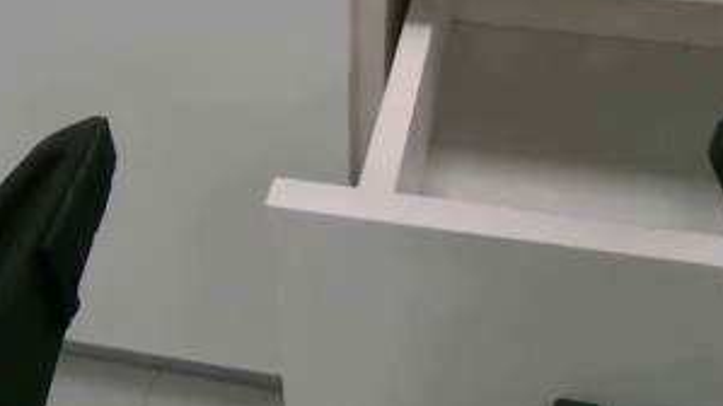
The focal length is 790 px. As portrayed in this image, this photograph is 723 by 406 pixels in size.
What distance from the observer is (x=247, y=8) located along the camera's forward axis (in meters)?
0.476

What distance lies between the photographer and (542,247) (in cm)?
30.7

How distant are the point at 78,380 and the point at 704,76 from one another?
2.160 ft

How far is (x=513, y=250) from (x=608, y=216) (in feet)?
0.872

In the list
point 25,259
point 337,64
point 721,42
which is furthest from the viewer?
point 721,42

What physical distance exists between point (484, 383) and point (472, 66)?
355mm

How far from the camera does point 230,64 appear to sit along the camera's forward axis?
505 millimetres

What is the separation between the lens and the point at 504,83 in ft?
2.132

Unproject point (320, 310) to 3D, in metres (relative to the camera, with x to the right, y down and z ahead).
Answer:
(-0.019, 0.048, 0.358)

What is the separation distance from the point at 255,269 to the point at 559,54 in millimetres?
314

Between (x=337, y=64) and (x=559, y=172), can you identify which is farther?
(x=559, y=172)

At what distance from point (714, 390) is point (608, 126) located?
30.8cm

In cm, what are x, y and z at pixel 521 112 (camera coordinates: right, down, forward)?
(12.6, -7.2, 62.7)

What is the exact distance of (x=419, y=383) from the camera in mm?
382

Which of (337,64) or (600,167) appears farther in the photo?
(600,167)

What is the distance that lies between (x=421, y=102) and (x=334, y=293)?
163mm

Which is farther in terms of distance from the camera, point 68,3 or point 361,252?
point 68,3

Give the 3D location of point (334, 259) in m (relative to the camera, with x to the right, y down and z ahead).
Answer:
(-0.011, 0.024, 0.333)

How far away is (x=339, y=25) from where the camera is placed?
0.473 m

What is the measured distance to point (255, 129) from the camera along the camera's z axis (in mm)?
536

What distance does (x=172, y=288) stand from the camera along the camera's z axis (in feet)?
2.177

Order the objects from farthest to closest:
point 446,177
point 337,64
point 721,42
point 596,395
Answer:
point 721,42
point 446,177
point 337,64
point 596,395

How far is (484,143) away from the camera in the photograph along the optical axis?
0.601 metres
